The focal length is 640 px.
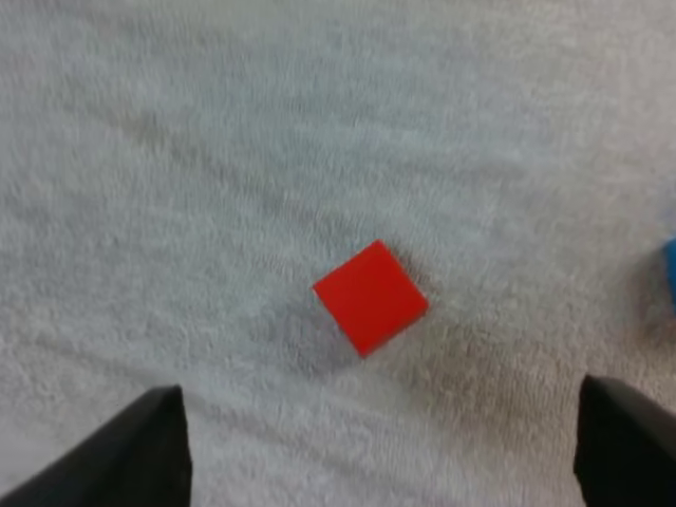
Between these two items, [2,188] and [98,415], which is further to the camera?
[2,188]

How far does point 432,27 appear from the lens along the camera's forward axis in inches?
13.53

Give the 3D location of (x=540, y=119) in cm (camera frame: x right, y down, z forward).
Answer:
(9.9, -7.3, 33.0)

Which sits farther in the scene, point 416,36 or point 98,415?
point 416,36

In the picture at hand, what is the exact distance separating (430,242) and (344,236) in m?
0.043

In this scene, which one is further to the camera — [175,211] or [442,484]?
[175,211]

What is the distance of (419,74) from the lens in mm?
340

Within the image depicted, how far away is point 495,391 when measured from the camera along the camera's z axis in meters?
0.308

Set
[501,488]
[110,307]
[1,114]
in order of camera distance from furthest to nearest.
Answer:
[1,114] > [110,307] > [501,488]

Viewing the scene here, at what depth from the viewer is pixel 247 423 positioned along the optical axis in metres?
0.312

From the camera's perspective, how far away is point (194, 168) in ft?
1.109

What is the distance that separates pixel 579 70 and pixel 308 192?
15.3cm

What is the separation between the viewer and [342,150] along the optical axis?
335 mm

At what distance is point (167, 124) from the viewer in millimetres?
343

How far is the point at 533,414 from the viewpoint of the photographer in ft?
0.999

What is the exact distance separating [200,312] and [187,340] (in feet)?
0.050

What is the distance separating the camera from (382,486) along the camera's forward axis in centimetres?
30.3

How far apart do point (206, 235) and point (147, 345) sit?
0.063 m

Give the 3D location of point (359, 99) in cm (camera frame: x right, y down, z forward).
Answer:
(0.7, -8.6, 33.9)

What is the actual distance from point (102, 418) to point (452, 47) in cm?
26.0

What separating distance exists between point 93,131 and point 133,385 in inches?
5.37

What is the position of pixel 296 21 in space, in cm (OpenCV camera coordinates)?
(-2.7, -13.1, 35.0)

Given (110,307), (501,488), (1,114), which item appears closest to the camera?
(501,488)
